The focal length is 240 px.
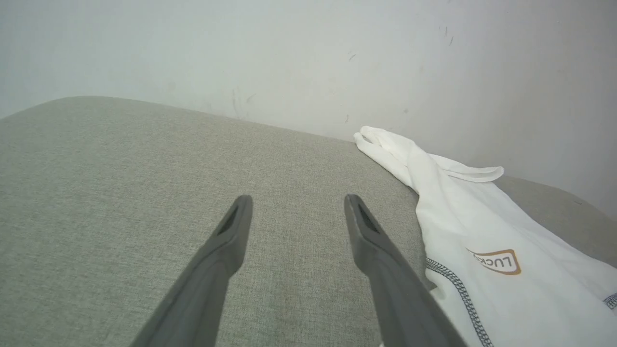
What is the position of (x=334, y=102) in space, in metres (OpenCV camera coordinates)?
(0.062, -0.146, 0.539)

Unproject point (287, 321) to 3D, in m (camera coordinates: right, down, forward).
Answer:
(-0.013, 0.099, 0.153)

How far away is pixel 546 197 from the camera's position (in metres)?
0.40

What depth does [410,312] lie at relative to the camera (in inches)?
2.20

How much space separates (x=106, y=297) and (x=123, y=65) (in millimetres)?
555

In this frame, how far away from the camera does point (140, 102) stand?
41.4 cm

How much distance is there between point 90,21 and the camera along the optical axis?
462 millimetres

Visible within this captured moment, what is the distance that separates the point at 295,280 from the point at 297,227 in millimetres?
49

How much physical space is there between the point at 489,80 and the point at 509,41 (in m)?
0.08

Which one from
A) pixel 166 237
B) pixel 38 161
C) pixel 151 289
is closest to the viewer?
pixel 151 289

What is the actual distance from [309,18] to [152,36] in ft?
1.05

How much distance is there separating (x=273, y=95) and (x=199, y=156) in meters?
0.30

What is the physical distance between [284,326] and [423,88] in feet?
1.71

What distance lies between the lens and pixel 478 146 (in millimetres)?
581

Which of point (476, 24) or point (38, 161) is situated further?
point (476, 24)

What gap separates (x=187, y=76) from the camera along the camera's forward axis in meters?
0.52

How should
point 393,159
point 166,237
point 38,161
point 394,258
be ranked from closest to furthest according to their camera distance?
point 394,258 → point 166,237 → point 38,161 → point 393,159

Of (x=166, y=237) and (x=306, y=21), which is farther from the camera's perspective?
(x=306, y=21)

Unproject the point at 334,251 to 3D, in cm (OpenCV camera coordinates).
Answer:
(2.3, 7.0, 20.0)

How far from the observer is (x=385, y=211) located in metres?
0.25

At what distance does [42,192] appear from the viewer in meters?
0.20

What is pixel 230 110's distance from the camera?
0.56m
